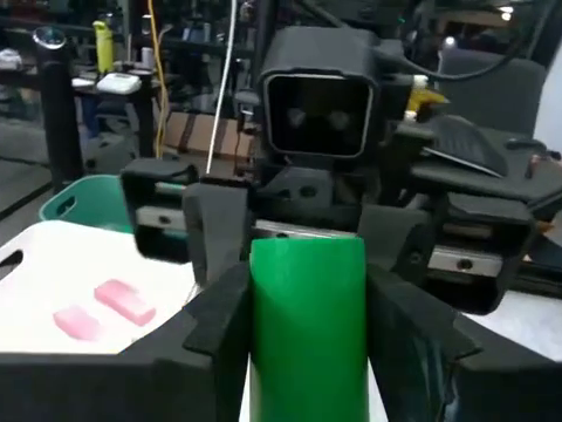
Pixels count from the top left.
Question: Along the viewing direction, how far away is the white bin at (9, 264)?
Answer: 36.7 centimeters

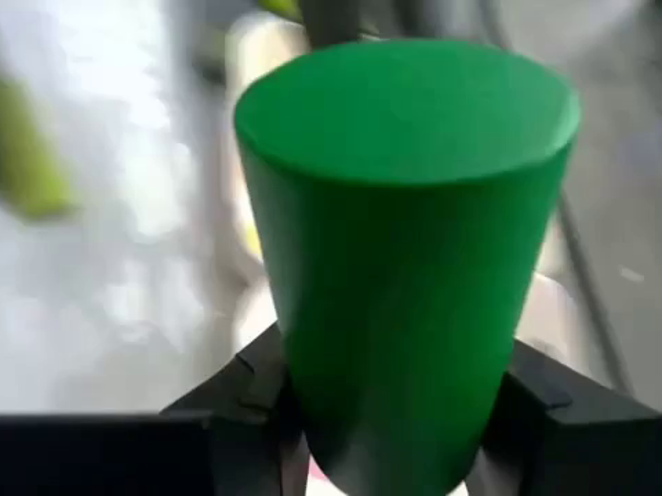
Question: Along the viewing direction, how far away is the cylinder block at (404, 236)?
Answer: 4.4 centimeters

